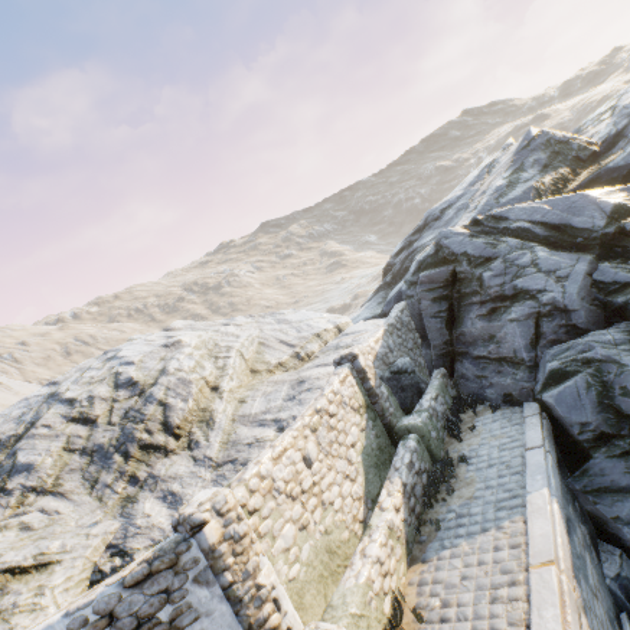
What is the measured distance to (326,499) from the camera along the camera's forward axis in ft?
27.9

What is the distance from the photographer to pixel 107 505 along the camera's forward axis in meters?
11.6

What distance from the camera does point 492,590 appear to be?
22.7 feet

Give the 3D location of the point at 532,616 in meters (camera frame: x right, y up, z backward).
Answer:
(2.76, -3.80, -6.05)

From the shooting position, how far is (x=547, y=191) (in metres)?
17.0

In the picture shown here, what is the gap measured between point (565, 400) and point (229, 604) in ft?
25.2

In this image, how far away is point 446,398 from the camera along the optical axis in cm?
1349

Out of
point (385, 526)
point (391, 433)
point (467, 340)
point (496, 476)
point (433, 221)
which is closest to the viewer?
point (385, 526)

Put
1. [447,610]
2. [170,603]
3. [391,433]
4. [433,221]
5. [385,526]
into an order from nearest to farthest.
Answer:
[170,603]
[447,610]
[385,526]
[391,433]
[433,221]

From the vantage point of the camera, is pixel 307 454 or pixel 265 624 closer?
pixel 265 624

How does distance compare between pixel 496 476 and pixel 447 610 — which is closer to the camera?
pixel 447 610

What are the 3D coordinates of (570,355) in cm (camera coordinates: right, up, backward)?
(573, -89, -1037)

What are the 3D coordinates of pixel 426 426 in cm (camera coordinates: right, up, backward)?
(262, -260, -1102)

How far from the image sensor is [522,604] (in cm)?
644

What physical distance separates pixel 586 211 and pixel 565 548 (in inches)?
344

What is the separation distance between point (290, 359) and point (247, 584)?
39.1 feet

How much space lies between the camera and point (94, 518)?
1118 cm

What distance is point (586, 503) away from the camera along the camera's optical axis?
32.6 feet

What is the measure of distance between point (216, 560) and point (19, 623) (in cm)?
454

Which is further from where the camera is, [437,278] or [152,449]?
[437,278]

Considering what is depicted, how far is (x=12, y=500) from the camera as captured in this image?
1214 cm

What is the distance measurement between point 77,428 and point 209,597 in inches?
404

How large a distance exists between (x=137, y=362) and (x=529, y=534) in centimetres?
1404
